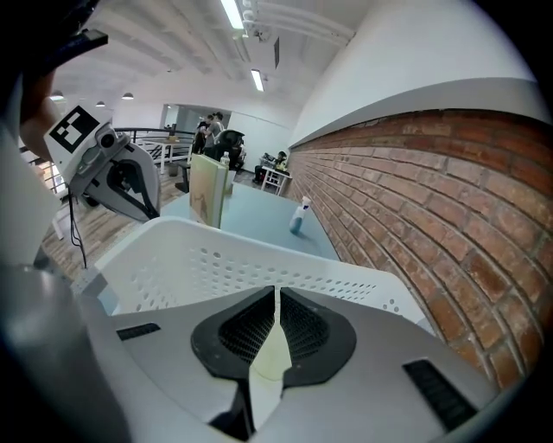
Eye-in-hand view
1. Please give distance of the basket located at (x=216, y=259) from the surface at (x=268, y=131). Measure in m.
4.626 meters
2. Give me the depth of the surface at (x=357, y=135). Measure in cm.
62.8 centimeters
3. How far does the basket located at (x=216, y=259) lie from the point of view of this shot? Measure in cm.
13.9 centimeters
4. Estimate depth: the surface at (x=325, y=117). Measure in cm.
90.1 centimeters
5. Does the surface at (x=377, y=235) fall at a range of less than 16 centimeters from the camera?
no
